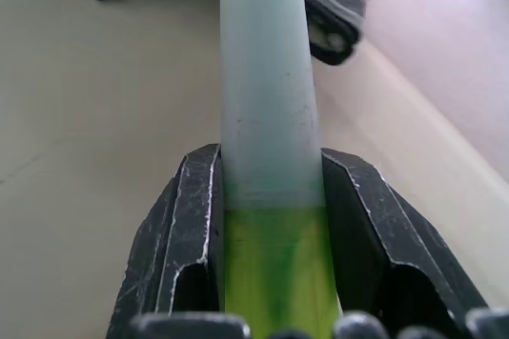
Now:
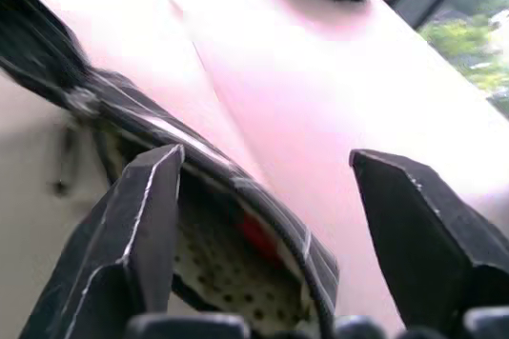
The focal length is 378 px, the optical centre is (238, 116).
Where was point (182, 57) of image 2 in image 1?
out of view
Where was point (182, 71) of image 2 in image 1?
out of view
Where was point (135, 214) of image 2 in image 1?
on the gripper
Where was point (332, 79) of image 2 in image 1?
out of view
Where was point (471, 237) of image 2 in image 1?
on the gripper
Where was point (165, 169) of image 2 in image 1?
on the gripper
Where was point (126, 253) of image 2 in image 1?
on the gripper
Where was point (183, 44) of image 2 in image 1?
out of view
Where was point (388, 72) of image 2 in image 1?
out of view
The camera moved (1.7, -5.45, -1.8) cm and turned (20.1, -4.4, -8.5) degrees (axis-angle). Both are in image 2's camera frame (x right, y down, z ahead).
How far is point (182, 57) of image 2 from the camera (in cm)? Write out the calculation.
In image 1: out of view, so can't triangulate
Depth by eye ~ 34.3 cm
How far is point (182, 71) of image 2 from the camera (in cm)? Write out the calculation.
In image 1: out of view, so can't triangulate
Depth by eye ~ 33.1 cm
